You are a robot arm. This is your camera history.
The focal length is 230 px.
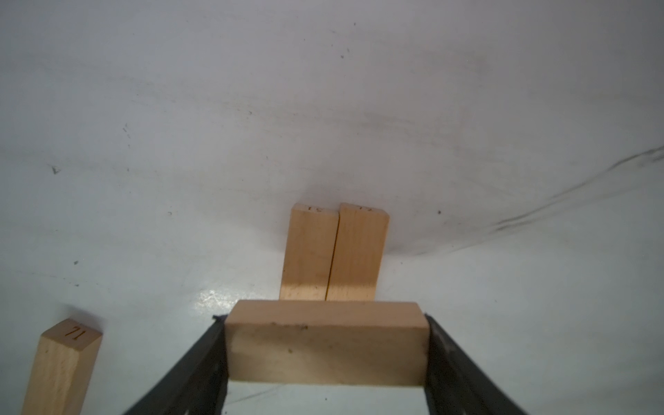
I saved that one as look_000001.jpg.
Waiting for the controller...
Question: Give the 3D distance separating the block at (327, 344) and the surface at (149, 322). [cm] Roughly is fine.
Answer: Approximately 13 centimetres.

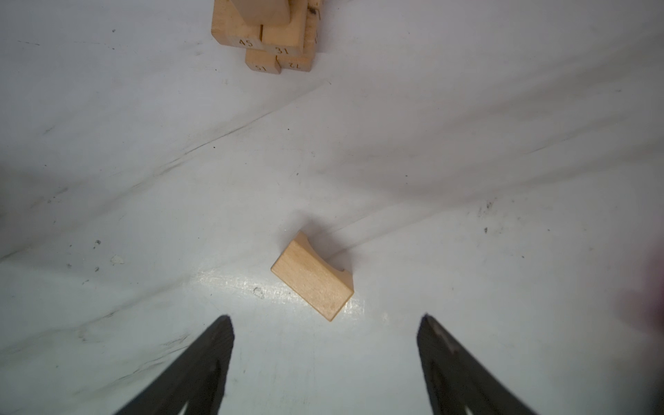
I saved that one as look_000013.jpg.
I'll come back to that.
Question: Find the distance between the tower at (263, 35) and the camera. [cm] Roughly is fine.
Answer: It's 15 centimetres away.

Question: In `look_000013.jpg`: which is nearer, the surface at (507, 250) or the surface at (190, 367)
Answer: The surface at (190, 367), it seems.

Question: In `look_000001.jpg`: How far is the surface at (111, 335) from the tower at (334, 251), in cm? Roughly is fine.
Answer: About 15 centimetres apart.

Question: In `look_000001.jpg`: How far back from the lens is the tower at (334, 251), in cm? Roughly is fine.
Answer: Roughly 12 centimetres.

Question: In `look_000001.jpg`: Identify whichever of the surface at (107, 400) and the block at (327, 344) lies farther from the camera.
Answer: The surface at (107, 400).

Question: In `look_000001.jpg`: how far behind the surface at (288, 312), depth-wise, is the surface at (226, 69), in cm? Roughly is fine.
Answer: It's 3 centimetres farther away.

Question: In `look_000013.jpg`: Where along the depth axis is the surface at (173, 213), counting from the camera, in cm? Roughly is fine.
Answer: 21 centimetres from the camera.

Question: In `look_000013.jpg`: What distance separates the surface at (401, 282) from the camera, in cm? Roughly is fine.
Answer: Its depth is about 20 centimetres.

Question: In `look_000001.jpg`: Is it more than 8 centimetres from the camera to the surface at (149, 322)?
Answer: Yes

